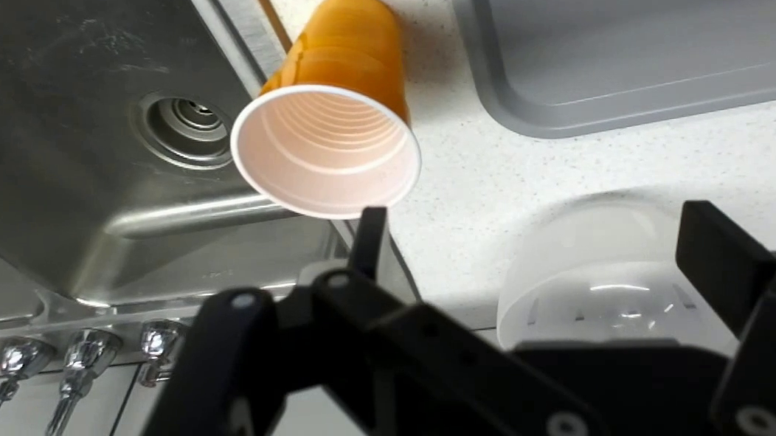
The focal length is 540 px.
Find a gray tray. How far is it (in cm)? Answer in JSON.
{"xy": [659, 12], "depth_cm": 33.3}
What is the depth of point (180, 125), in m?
0.621
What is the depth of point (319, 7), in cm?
32.9
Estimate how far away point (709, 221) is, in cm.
14.2
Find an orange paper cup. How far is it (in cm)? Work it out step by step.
Pixel: (324, 143)
Edge pixels: (285, 207), (401, 47)
Size in pixels = sqrt((401 - 285)**2 + (207 - 47)**2) = 198 px
Real size ~ 10.9 cm
Distance = focal length * real size / size in pixels = 540 * 10.9 / 198 = 29.7 cm
